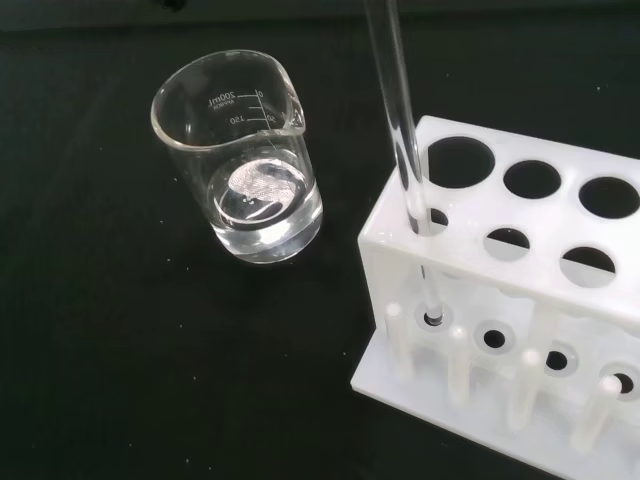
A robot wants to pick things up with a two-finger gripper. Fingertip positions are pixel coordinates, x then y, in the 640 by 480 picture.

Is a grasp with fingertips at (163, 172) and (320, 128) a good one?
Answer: Yes

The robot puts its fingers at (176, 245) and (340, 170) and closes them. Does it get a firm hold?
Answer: No

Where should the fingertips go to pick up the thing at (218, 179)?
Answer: [[154, 174], [320, 109]]

